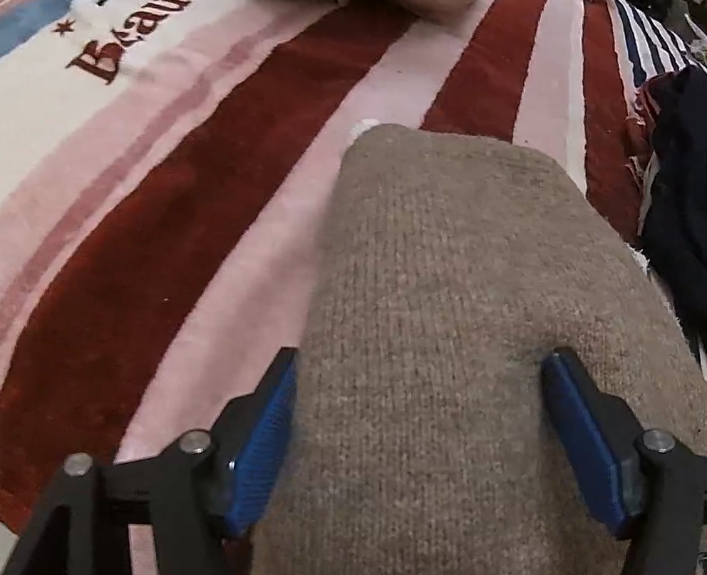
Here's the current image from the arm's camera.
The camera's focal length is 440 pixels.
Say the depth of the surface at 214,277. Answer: approx. 20.5 cm
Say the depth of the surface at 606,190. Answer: approx. 33.3 cm
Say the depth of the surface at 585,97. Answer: approx. 41.9 cm
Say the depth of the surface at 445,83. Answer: approx. 33.9 cm
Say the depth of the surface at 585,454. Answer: approx. 7.9 cm
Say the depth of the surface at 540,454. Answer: approx. 9.9 cm
